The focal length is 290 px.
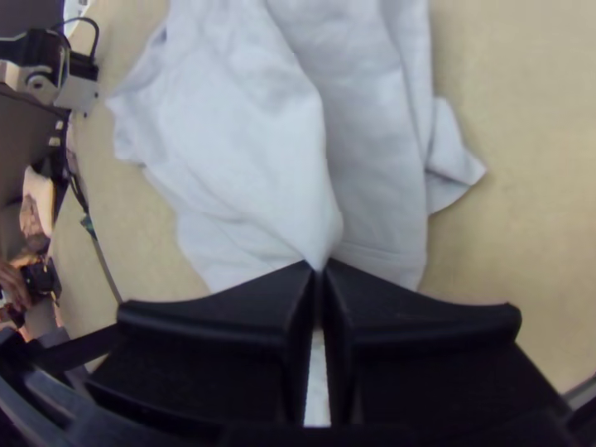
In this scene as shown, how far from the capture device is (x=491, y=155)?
0.140m

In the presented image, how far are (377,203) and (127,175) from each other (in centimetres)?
26.3

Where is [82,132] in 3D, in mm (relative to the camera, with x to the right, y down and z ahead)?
(-325, -121, 316)

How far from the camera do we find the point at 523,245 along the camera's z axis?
0.137m

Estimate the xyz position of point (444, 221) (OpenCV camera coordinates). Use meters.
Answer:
(0.089, 0.001, 0.157)

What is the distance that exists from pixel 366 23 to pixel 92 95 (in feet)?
1.239

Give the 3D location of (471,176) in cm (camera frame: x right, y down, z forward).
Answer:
(9.6, -2.4, 13.5)

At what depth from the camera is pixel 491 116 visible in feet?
0.446

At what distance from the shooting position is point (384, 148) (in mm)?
138

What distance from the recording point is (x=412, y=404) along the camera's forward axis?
31mm

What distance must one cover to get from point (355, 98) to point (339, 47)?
3.2 cm

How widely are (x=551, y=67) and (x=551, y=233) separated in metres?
0.113

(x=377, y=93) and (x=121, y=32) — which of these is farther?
(x=121, y=32)

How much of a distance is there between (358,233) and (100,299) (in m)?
0.388

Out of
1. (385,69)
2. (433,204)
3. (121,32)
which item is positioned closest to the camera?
(385,69)

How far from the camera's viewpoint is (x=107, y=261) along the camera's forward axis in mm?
306

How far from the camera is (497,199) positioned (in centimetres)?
14.2

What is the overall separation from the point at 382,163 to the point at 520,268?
0.381ft

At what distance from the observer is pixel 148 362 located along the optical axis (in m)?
0.037

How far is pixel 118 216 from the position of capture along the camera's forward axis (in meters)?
0.282

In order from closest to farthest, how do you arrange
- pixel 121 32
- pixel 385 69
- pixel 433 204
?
pixel 385 69 < pixel 433 204 < pixel 121 32

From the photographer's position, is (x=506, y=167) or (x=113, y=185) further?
(x=113, y=185)

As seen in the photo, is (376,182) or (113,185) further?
(113,185)
